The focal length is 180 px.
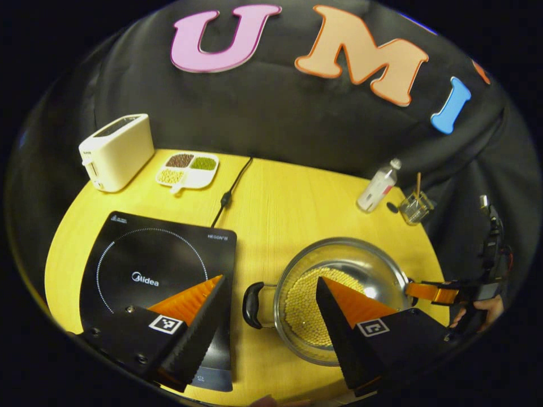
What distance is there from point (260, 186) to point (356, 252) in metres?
0.285

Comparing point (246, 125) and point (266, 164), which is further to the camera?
point (266, 164)

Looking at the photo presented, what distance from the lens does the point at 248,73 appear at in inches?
12.53

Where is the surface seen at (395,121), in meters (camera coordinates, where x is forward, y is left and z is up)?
(0.382, -0.356, 0.273)

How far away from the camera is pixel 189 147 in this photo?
19.46 inches

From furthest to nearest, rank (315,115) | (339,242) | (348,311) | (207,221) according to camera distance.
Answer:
1. (315,115)
2. (207,221)
3. (339,242)
4. (348,311)

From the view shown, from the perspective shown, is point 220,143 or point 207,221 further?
point 220,143

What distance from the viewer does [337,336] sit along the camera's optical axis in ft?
0.246

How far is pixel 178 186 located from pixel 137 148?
18.2cm

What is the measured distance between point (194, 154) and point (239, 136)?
148 millimetres

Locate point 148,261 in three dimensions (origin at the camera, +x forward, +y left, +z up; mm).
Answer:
(212, 186, -97)

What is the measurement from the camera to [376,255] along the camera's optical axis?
27.8 centimetres

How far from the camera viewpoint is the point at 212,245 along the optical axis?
0.266 meters

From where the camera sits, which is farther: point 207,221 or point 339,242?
point 207,221

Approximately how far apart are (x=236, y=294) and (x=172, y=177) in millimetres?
343

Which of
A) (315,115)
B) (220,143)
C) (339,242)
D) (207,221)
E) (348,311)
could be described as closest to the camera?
(348,311)

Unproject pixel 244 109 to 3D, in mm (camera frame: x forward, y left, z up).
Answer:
(403, 71, 275)

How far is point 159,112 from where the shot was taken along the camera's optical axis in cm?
38.6

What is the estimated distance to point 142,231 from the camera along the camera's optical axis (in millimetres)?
244

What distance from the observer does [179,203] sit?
1.204 ft

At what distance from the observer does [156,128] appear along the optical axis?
42.5cm

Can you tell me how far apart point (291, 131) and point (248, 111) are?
0.441 ft

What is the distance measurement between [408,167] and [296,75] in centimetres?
50.6
